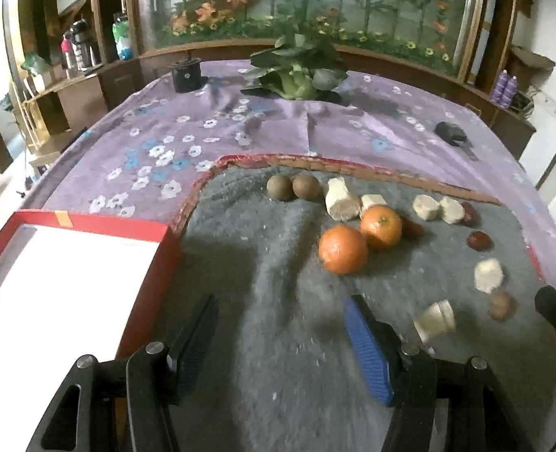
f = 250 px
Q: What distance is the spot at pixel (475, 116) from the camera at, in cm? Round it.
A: about 47 cm
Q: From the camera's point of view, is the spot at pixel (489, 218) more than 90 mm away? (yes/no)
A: yes
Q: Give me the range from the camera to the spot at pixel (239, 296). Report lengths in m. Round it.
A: about 0.16 m
